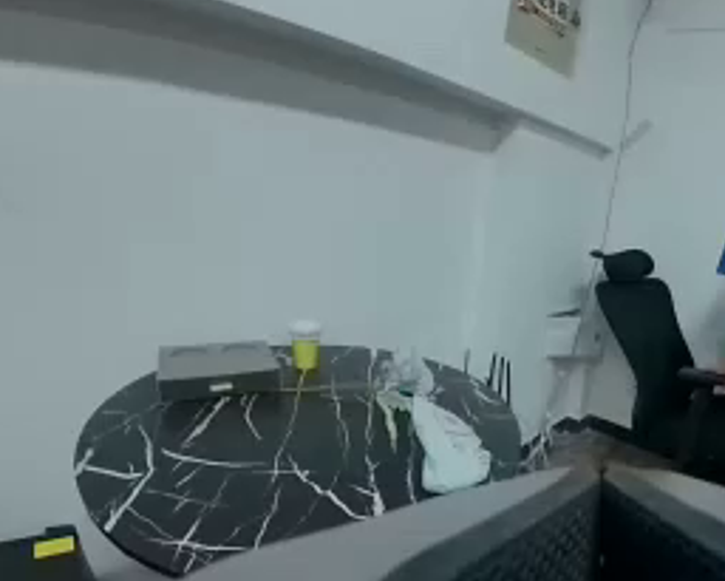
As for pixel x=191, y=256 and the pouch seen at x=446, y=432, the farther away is pixel x=191, y=256.
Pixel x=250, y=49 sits 1026 millimetres from the camera.
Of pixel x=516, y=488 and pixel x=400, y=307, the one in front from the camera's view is pixel x=516, y=488.
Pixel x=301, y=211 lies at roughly 1199 millimetres from the camera.
